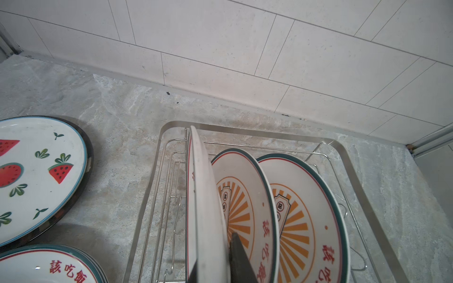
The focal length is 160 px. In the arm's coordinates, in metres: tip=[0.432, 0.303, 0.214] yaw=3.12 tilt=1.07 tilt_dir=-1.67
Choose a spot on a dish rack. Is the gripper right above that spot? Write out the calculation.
Dish rack: at (151, 266)
Going straight down, the gripper lands at: (216, 243)
Offset right in the image: about -0.073 m
Offset up in the image: about -0.010 m
Image right, in the arm's axes = (cos(yaw), sin(yaw)) = (cos(3.12), sin(3.12)) = (-1.000, 0.022)
Image up, in the arm's axes = (-sin(yaw), cos(yaw)) = (-0.022, -1.000)
Move = offset right * image right + offset up * image up = -0.073 * (-1.000, 0.022) + (-0.010) * (-0.022, -1.000) = (0.073, 0.008) m
Goal = tip + move = (0.432, 0.303) + (0.073, 0.008) = (0.505, 0.311) m
Length of the move = sqrt(0.073^2 + 0.008^2) = 0.073 m
Lined up (within 0.02 m)? 0.073 >= 0.02, so no
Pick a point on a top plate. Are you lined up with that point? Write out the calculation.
Top plate: at (43, 149)
Going straight down, the gripper lands at: (216, 243)
Offset right in the image: about -0.283 m
Offset up in the image: about 0.152 m
Image right, in the arm's axes = (cos(yaw), sin(yaw)) = (cos(3.12), sin(3.12)) = (-1.000, 0.022)
Image up, in the arm's axes = (-sin(yaw), cos(yaw)) = (-0.022, -1.000)
Move = offset right * image right + offset up * image up = -0.283 * (-1.000, 0.022) + 0.152 * (-0.022, -1.000) = (0.280, -0.158) m
Goal = tip + move = (0.432, 0.303) + (0.280, -0.158) = (0.712, 0.145) m
Length of the move = sqrt(0.280^2 + (-0.158)^2) = 0.322 m
Lined up (within 0.02 m)? 0.322 >= 0.02, so no
